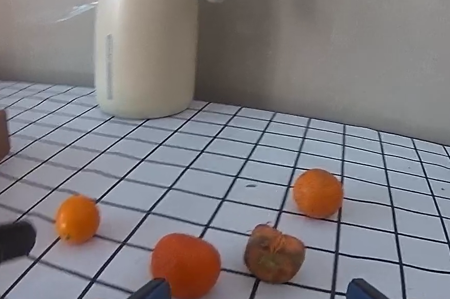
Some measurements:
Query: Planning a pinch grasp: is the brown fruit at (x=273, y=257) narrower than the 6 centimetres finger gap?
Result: yes
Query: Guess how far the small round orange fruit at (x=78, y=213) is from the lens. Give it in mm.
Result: 235 millimetres
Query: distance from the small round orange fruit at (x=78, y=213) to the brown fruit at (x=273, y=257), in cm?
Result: 13.2 centimetres
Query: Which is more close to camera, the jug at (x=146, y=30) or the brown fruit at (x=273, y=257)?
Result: the brown fruit
